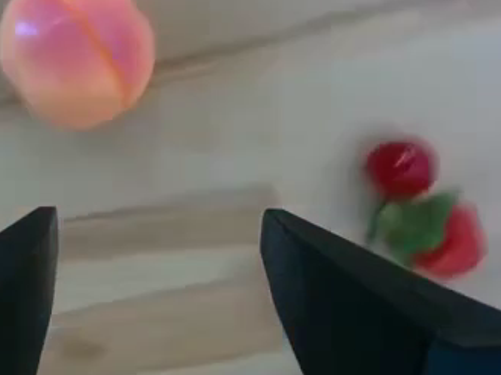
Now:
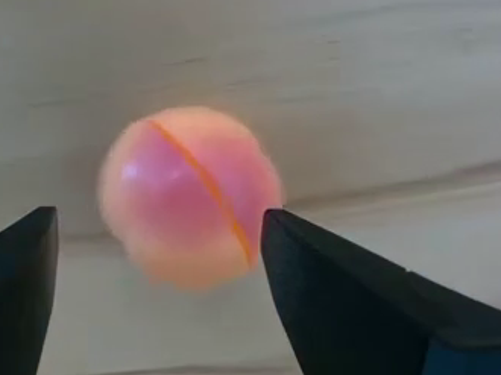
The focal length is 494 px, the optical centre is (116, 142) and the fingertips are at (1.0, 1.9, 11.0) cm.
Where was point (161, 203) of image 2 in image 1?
[50, 55]
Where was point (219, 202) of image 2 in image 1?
[101, 53]
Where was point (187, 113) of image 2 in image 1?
out of view
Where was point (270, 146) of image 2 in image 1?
[144, 4]
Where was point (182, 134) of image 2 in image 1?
out of view
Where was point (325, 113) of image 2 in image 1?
out of view
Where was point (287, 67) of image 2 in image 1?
out of view
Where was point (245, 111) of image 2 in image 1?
out of view
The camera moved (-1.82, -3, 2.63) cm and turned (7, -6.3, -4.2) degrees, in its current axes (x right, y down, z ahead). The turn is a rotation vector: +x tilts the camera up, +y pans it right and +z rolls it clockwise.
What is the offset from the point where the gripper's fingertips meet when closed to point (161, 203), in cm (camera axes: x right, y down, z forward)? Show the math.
Match in image 1: (50, 55)
Lens distortion: small
Corrected for the turn = (50, 55) rotated by (-7, 6.3, 4.2) degrees = (109, 114)
Parallax in y = 114 - 203 = -89 px
Pixels from centre = 114 - 142 = -28 px
Depth = (focal length * move down - pixels from centre * move ahead) / parallax = (494 * (-3) - (-28) * 2.63) / (-89) = (-1482 - (-73.64)) / (-89) = -1408.36 / (-89) = 15.8 cm
Right of the camera = (x - centre x) * depth / focal length = (161 - 116) * 15.8 / 494 = 1.4 cm
Down from the camera = (y - centre y) * depth / focal length = (203 - 142) * 15.8 / 494 = 2.0 cm
Offset = (right, down, depth) - fingertips = (1.4, 2.0, 15.8) - (1.0, 1.9, 11.0) = (0.4, 0.1, 4.8) cm
Is that point where the fingertips would close? no
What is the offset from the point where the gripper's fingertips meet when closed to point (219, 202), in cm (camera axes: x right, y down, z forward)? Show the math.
Match in image 1: (101, 53)
Lens distortion: small
Corrected for the turn = (101, 53) rotated by (-7, 6.3, 4.2) degrees = (160, 115)
Parallax in y = 115 - 202 = -87 px
Pixels from centre = 115 - 142 = -27 px
Depth = (focal length * move down - pixels from centre * move ahead) / parallax = (494 * (-3) - (-27) * 2.63) / (-87) = (-1482 - (-71.01)) / (-87) = -1410.99 / (-87) = 16.2 cm
Right of the camera = (x - centre x) * depth / focal length = (219 - 116) * 16.2 / 494 = 3.4 cm
Down from the camera = (y - centre y) * depth / focal length = (202 - 142) * 16.2 / 494 = 2.0 cm
Offset = (right, down, depth) - fingertips = (3.4, 2.0, 16.2) - (1.0, 1.9, 11.0) = (2.4, 0.1, 5.2) cm
Is that point where the fingertips would close? no
